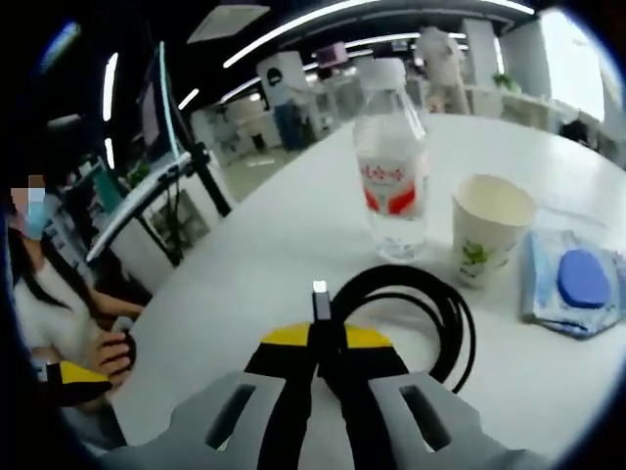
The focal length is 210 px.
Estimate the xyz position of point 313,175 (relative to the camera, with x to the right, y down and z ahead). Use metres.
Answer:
(-0.018, -0.115, 0.401)

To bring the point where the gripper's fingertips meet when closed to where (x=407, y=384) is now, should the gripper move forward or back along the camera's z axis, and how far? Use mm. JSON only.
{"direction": "back", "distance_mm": 75}

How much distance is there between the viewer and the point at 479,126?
1.439ft

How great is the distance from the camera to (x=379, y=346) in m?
0.081

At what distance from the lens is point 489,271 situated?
4.89 inches

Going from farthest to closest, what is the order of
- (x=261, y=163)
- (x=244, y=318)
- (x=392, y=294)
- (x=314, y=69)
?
(x=314, y=69)
(x=261, y=163)
(x=244, y=318)
(x=392, y=294)

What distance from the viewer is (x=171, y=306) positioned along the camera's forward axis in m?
0.229

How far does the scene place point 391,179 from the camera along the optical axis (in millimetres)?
133

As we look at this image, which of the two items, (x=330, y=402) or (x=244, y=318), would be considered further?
(x=244, y=318)

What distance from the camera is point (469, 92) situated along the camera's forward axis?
1.620 metres

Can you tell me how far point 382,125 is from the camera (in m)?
0.117

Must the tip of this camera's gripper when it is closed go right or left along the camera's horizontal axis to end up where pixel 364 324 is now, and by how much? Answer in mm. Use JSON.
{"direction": "right", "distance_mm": 23}

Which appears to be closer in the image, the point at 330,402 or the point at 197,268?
the point at 330,402

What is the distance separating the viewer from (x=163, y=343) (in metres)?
0.181

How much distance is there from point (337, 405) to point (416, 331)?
0.083 m

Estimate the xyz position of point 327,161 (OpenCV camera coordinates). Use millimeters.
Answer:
(10, -162, 443)

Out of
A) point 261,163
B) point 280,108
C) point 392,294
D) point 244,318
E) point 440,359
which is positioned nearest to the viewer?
point 440,359

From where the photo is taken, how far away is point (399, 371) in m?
0.062

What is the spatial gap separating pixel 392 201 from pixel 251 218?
261mm

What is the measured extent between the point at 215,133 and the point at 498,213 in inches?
208.40

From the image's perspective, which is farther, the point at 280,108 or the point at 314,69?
the point at 314,69

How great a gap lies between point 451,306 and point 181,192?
1.830 metres

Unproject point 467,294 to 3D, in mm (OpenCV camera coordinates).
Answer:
(126, 53, 144)

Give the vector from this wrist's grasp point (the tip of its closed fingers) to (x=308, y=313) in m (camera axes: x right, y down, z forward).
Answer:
(-0.024, 0.018, 0.052)

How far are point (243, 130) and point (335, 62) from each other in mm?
2669

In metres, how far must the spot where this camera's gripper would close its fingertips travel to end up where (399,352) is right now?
0.057

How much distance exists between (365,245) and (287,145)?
3456 mm
